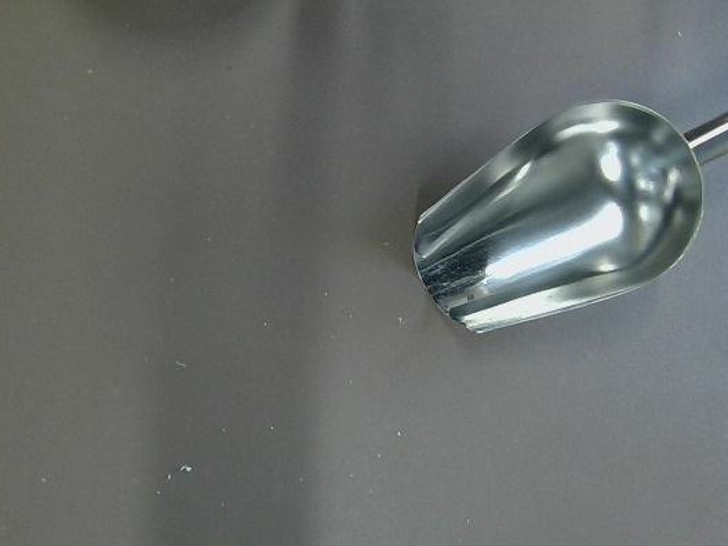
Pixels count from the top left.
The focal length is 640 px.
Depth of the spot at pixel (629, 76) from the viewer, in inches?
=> 13.9 in.
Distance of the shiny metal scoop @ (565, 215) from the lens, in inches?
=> 12.9 in.
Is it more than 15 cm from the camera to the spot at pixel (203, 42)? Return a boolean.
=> True
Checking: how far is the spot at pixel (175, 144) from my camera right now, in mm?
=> 360 mm.
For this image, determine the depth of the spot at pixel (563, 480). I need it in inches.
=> 13.9 in.
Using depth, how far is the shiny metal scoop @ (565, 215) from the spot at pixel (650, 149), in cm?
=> 5.3 cm.
